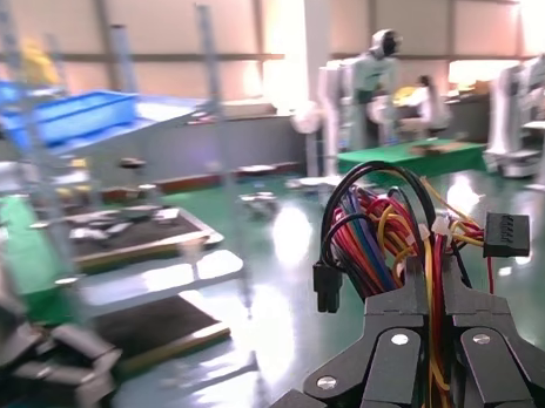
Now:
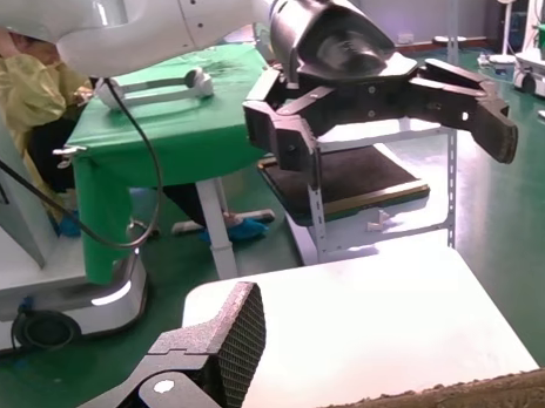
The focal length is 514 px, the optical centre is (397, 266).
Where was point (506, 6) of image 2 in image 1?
[307, 136]
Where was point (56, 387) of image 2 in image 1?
out of view
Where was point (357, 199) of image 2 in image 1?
[155, 353]
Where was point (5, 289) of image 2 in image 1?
out of view
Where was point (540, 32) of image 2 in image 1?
[339, 160]
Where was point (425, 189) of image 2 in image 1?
[226, 332]
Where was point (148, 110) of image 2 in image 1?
out of view
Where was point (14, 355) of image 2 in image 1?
out of view
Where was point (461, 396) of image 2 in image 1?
out of view
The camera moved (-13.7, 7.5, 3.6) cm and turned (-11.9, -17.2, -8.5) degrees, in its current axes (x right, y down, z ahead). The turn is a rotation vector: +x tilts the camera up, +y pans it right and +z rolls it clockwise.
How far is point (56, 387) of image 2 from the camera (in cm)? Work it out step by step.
Match in image 1: out of view, so can't triangulate
Depth by eye ≈ 172.0 cm
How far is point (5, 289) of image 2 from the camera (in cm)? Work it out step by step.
Match in image 1: out of view, so can't triangulate
Depth by eye ≈ 166.9 cm
